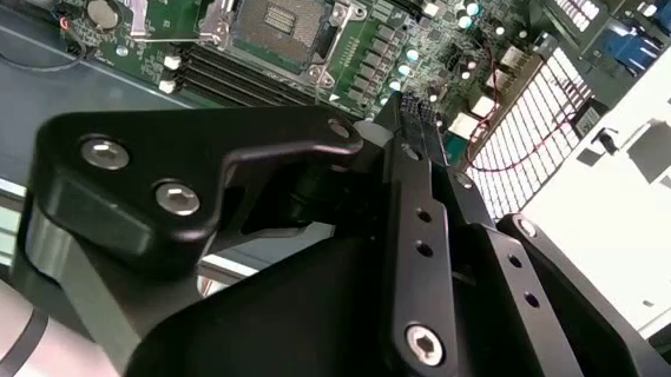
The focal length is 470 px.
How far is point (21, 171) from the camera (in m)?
0.243
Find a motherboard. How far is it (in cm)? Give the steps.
Position in the image: (227, 17)
Edge pixels: (72, 25), (525, 25)
Size in pixels = 525 - 72 = 453 px
Real size ≈ 31.8 cm
Depth = focal length * real size / size in pixels = 470 * 31.8 / 453 = 33.0 cm
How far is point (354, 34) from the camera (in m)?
0.325
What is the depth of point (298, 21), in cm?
32.1
